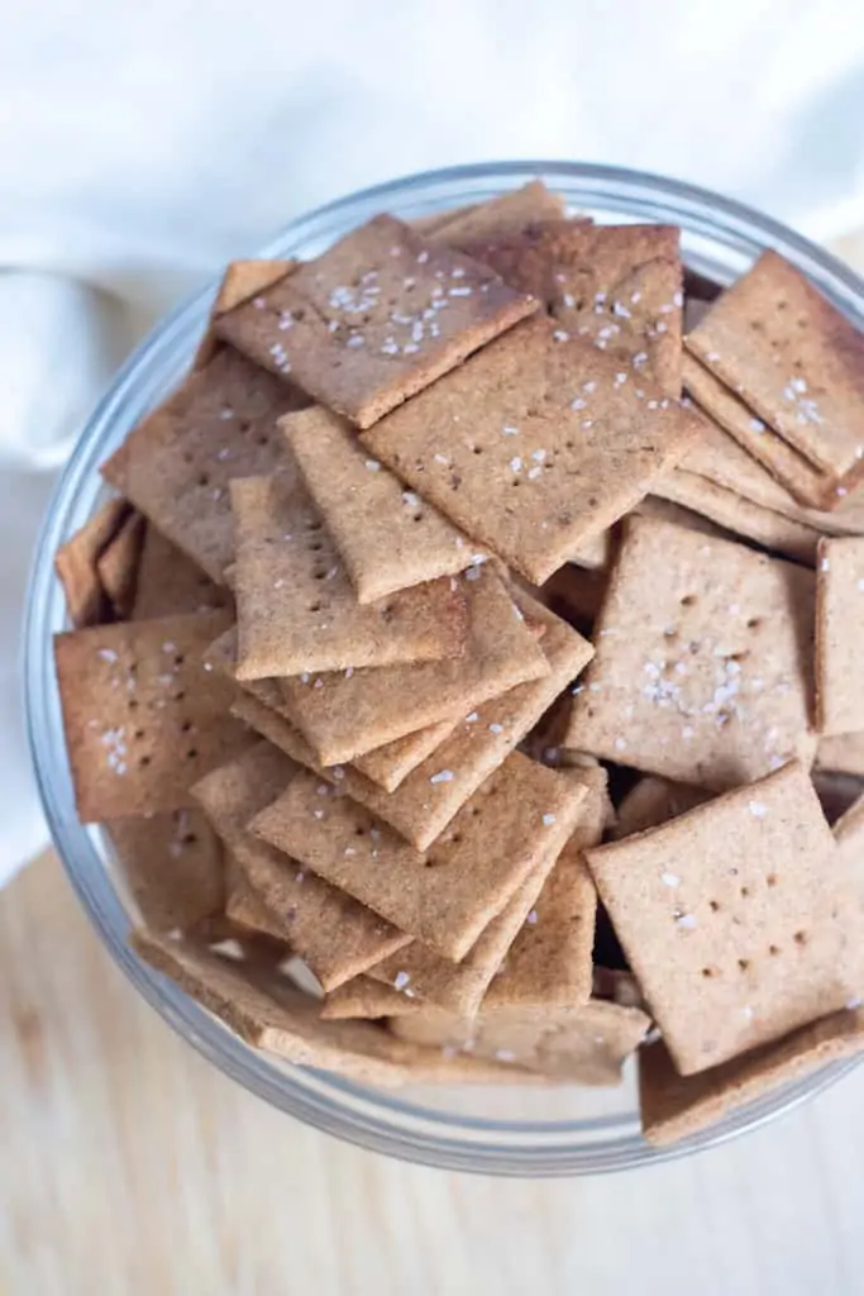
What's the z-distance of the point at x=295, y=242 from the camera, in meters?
I'd say 0.282 m.
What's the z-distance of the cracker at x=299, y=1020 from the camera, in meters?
I'd say 0.256 m.
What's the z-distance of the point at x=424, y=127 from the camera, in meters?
I'd say 0.291 m.
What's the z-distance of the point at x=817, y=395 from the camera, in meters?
I'd say 0.258 m.
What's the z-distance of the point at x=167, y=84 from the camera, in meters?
I'd say 0.281 m.
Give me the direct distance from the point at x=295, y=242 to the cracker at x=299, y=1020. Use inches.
About 4.3 in, straight-line.
